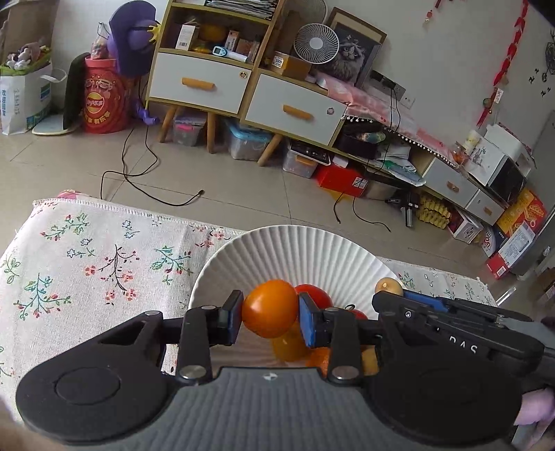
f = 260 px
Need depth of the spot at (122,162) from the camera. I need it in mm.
764 millimetres
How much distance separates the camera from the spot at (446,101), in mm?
1012 millimetres
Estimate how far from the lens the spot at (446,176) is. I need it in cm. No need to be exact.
104 centimetres
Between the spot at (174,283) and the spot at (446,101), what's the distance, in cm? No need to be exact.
153 centimetres
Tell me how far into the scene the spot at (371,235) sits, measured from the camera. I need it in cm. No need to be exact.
96 centimetres
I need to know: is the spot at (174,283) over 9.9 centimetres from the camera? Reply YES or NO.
YES
